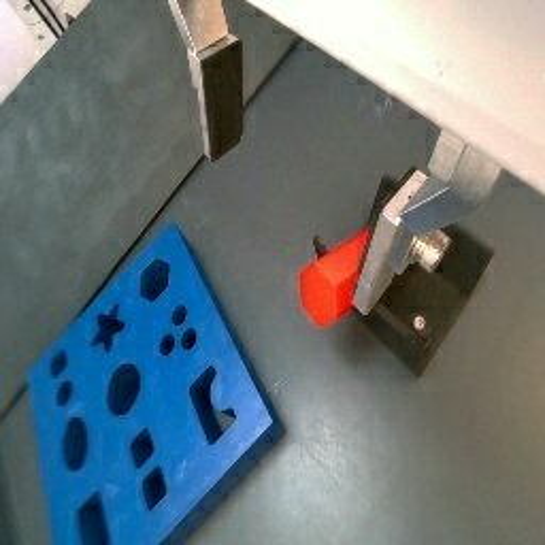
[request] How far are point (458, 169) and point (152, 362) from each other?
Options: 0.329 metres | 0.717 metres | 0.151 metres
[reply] 0.329 metres
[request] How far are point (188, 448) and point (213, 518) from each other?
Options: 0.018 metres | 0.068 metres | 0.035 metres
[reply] 0.068 metres
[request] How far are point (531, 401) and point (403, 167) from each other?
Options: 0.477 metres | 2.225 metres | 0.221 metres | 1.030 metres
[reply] 0.221 metres
